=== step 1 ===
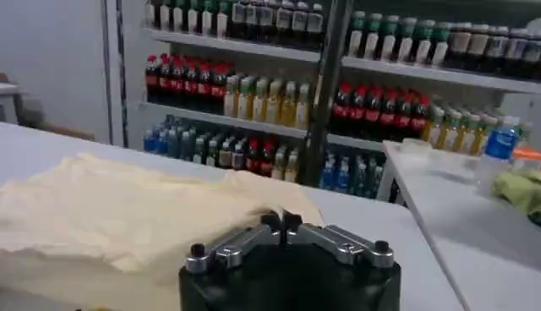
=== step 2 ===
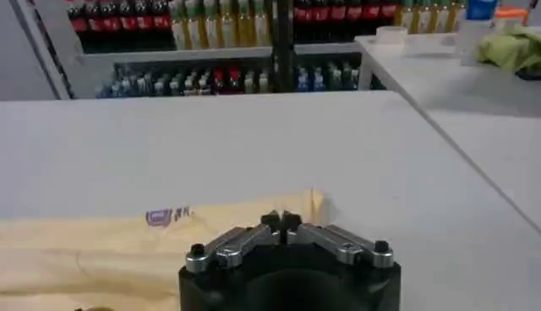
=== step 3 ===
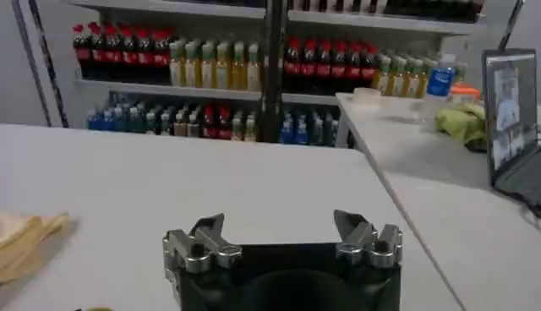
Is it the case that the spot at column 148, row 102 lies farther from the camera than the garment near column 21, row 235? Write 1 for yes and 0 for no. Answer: 1
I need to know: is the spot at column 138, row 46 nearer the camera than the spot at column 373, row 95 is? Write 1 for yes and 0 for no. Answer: 0
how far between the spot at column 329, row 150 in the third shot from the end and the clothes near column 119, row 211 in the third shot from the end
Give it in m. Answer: I'd say 1.21 meters.
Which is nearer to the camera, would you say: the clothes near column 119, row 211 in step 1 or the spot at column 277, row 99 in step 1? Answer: The clothes near column 119, row 211 in step 1, by the look of it.
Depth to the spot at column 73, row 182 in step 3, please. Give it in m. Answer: It's about 0.44 meters away.
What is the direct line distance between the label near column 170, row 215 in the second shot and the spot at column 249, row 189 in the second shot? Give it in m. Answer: Approximately 0.09 meters.
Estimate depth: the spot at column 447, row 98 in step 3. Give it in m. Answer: Estimated at 0.82 meters.
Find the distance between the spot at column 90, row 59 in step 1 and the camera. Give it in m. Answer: Approximately 2.07 meters.
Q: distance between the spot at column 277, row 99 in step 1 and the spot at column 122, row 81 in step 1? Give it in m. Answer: That's roughly 0.76 meters.
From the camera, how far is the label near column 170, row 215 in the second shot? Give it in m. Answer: Looks like 0.29 meters.
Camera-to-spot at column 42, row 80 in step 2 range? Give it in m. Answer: The spot at column 42, row 80 in step 2 sits about 1.90 meters away.
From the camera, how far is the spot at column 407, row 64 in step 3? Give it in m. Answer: The depth is 1.29 meters.
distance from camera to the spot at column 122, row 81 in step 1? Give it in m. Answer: 1.35 meters.
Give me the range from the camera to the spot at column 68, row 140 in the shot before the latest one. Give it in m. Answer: It's about 0.43 meters away.
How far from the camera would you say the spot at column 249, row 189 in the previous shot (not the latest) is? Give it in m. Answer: Close to 0.32 meters.
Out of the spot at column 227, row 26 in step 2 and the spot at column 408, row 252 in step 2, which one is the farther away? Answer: The spot at column 227, row 26 in step 2 sits farther back.
